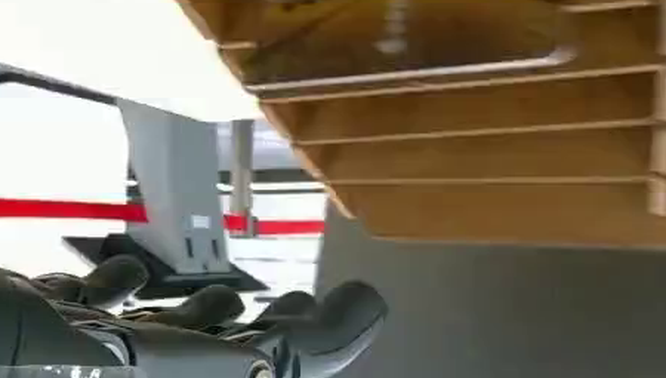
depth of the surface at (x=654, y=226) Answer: 22.2 cm.
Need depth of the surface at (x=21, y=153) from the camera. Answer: 334.1 cm, roughly.
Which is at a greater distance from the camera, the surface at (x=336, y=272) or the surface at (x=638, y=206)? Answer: The surface at (x=336, y=272) is the more distant one.
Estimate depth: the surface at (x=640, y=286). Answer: 28.1 cm, roughly.
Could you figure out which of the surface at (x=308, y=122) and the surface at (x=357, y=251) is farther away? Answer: It would be the surface at (x=357, y=251).
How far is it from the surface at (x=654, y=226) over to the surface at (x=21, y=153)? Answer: 362.5 cm
